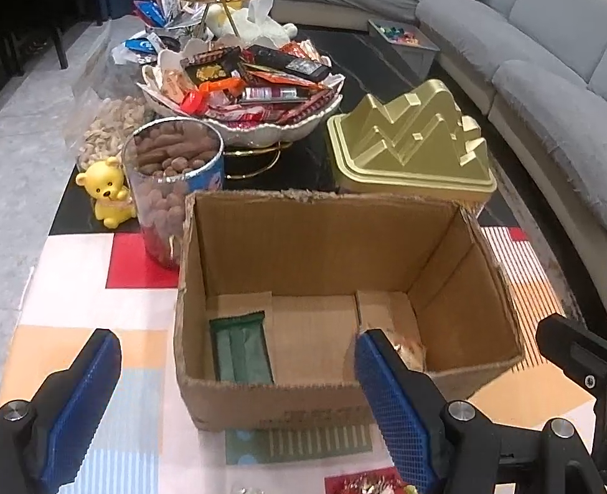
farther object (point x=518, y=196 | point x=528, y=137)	Point x=518, y=196.
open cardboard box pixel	x=342, y=241
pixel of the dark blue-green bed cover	No dark blue-green bed cover visible.
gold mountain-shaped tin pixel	x=414, y=151
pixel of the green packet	x=241, y=350
